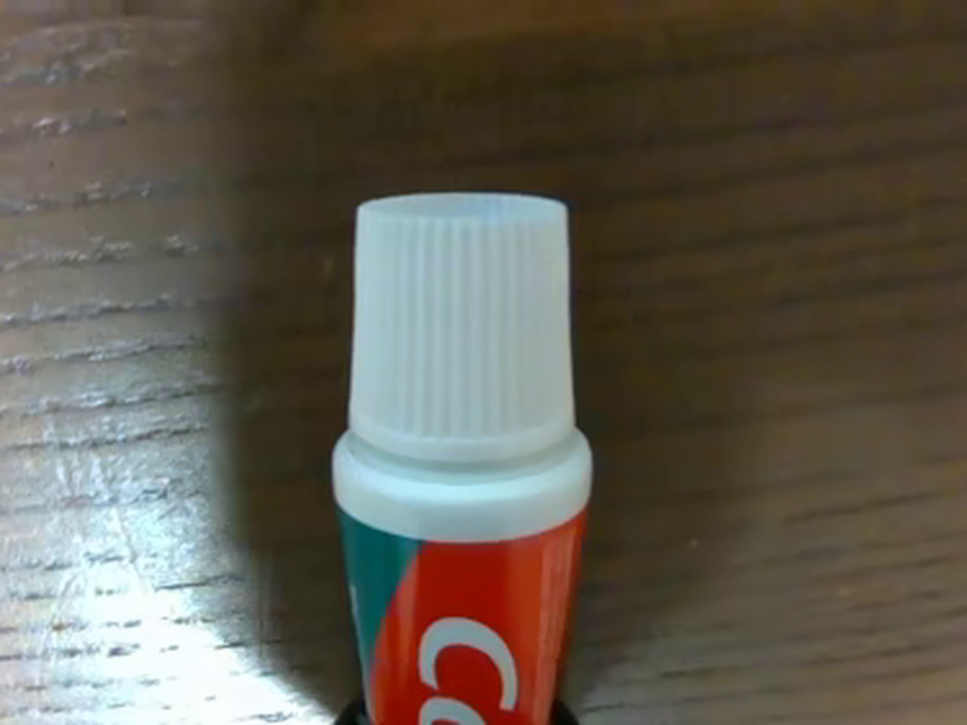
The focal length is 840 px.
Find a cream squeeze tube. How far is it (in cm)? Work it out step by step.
Pixel: (461, 458)
Edges: (345, 559), (577, 559)
Size in the image = 577 − 345 = 232 px
True size ≈ 1.9 cm
Distance from the camera = focal length × true size / size in the image = 840 × 1.9 / 232 = 6.9 cm
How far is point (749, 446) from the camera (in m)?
0.085
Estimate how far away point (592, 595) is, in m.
0.091
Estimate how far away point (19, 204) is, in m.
0.075
